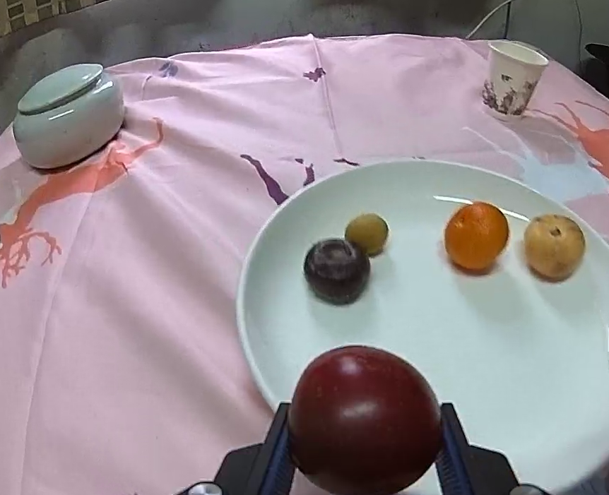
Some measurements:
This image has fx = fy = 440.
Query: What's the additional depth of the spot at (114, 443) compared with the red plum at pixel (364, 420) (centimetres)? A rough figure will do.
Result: Around 12cm
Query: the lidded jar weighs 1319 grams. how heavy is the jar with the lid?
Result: it weighs 1319 grams.
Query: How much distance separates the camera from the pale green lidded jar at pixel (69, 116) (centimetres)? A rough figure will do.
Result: Around 40cm
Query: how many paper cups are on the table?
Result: just one
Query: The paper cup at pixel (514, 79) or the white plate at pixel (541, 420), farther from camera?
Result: The paper cup
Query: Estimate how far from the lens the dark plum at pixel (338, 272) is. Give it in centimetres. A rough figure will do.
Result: Around 26cm
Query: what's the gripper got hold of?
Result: a shiny dark red ball-like thing
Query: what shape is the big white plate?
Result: round
